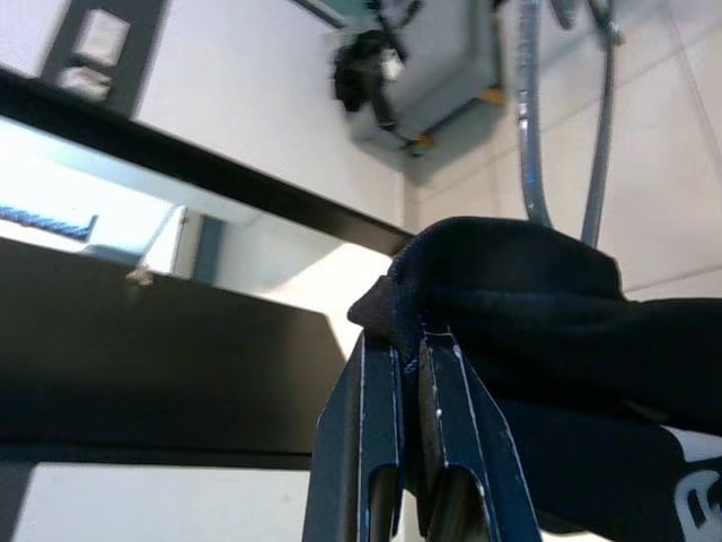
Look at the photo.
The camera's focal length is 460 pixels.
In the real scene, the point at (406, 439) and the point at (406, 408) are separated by 0.2 inches, point to point.
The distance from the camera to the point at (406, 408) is 3.2 inches.
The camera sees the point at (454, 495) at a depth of 2.7 inches.
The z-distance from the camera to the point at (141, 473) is 34.6 inches.
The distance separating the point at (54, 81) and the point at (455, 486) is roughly 48.3 inches.
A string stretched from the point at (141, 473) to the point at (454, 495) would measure 39.0 inches.
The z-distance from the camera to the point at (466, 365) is 3.3 inches.
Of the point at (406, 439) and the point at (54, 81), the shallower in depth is the point at (406, 439).
